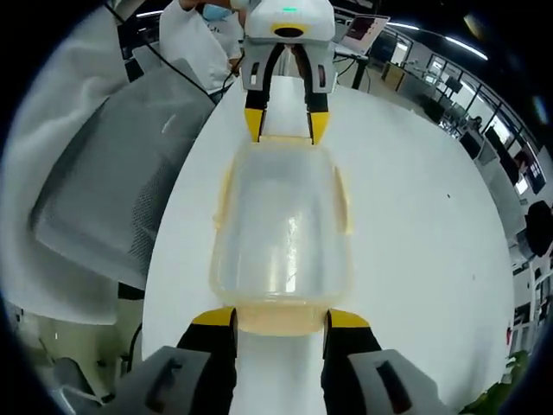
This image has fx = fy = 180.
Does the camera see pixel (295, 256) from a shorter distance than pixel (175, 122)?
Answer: yes
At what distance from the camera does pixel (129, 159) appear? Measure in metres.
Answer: roughly 0.191 meters
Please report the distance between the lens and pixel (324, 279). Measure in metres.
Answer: roughly 0.187 meters
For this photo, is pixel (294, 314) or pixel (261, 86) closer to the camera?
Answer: pixel (294, 314)
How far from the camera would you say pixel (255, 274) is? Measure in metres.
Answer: roughly 0.180 meters
